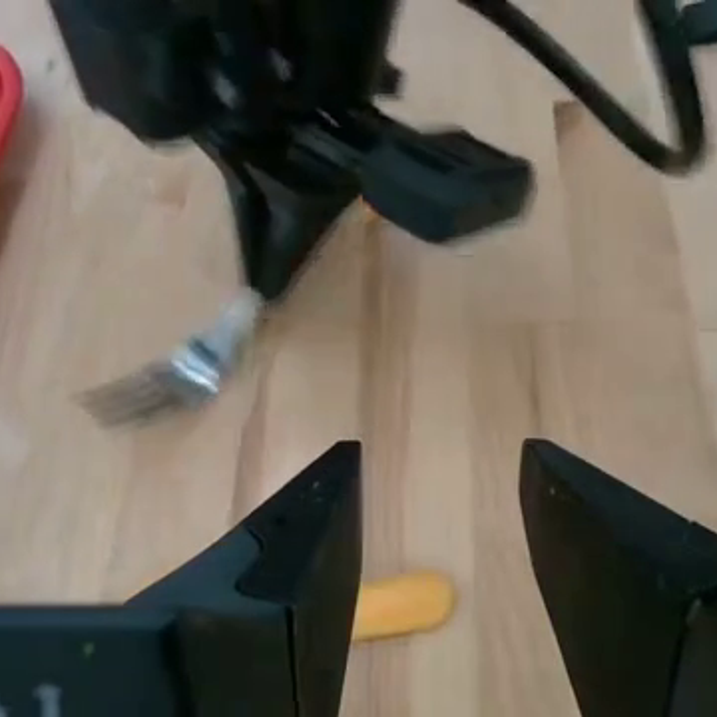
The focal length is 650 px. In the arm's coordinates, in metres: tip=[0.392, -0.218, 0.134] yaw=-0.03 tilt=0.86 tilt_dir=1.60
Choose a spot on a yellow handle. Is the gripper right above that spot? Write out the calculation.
Yellow handle: at (407, 600)
Going straight down, the gripper lands at: (438, 606)
Error right in the image ≈ -0.011 m
Error up in the image ≈ 0.002 m
Image right, in the arm's axes = (cos(yaw), sin(yaw)) = (cos(-0.03), sin(-0.03)) = (1.000, -0.030)
Image up, in the arm's axes = (-sin(yaw), cos(yaw)) = (0.030, 1.000)
Move = error right · image right + error up · image up = -0.011 · (1.000, -0.030) + 0.002 · (0.030, 1.000) = (-0.011, 0.002) m
New position = tip + move = (0.392, -0.218) + (-0.011, 0.002) = (0.381, -0.216) m
Distance to move = √((-0.011)² + 0.002²) = 0.011 m
Lined up (within 0.02 m)? 0.011 < 0.02, so yes
